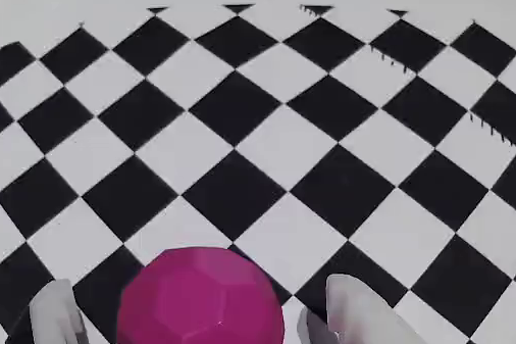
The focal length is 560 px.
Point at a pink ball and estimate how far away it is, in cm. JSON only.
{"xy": [202, 328], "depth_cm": 9.5}
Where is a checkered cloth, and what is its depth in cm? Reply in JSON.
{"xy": [383, 148], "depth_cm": 15.4}
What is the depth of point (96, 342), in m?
0.12
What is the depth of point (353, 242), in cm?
13.9
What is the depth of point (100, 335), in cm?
12.5
